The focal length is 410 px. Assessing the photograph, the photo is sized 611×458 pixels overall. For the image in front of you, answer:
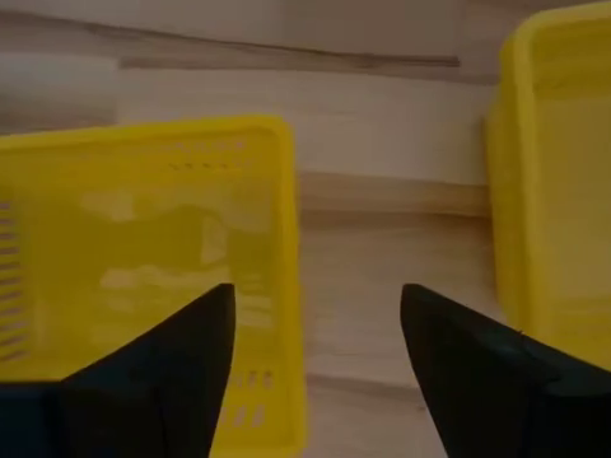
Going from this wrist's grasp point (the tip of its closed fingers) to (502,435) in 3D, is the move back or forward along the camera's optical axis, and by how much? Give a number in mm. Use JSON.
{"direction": "back", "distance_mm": 42}

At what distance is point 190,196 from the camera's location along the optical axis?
0.613 feet

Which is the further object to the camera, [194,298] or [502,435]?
[194,298]

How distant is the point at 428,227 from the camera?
18.3cm

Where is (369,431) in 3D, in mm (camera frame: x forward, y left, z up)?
(189, -29, -93)

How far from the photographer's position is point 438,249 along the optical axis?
0.602 feet

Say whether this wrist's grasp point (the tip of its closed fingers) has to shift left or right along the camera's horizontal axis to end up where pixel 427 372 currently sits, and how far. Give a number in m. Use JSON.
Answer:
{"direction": "right", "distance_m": 0.022}

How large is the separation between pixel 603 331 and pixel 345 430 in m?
0.120

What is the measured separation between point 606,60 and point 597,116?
0.025 m

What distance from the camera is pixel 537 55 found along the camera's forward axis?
0.485 feet

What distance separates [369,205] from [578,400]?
0.135 metres

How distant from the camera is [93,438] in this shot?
3.9 cm

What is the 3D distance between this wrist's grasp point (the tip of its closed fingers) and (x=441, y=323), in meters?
0.034

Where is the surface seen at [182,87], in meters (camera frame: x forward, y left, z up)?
(0.185, 0.056, 0.065)

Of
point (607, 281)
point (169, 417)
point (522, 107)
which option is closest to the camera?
point (169, 417)

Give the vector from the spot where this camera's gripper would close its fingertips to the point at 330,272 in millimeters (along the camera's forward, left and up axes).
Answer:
(76, -6, 0)

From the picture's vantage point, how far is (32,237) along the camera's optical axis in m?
0.188

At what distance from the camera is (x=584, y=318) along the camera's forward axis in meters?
0.180

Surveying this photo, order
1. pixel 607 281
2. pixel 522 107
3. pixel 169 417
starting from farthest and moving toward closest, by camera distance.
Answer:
pixel 607 281
pixel 522 107
pixel 169 417

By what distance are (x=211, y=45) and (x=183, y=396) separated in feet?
0.535

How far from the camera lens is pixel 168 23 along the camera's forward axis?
0.184 meters

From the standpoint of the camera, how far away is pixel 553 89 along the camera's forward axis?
171 millimetres

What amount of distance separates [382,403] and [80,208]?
0.166 meters

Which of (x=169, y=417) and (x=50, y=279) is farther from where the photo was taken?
(x=50, y=279)

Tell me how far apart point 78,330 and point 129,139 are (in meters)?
0.108

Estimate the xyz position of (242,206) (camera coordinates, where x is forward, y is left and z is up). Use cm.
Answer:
(18.6, 2.9, 1.0)
